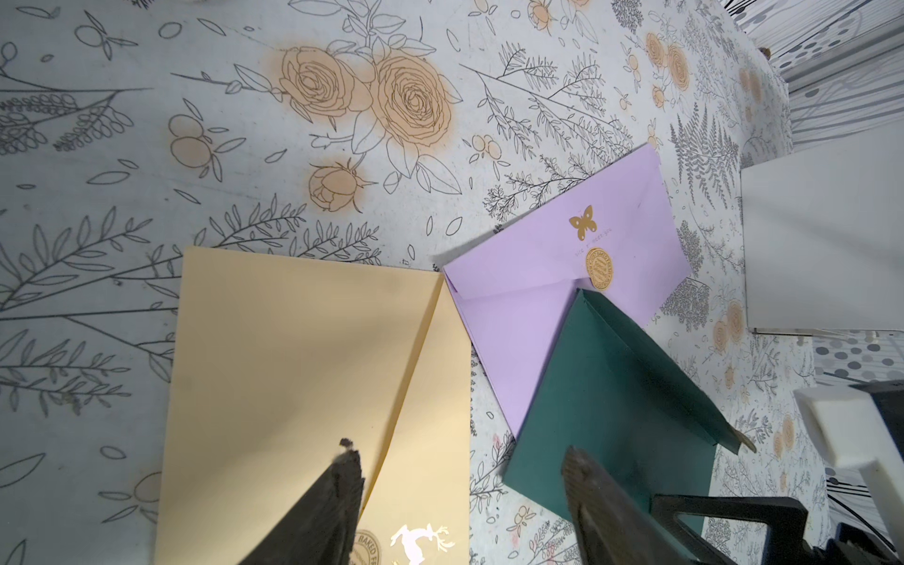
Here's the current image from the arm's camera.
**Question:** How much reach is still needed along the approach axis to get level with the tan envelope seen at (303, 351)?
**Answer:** around 32 mm

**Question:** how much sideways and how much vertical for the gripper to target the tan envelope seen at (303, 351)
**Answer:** 57 mm to the left, 15 mm up

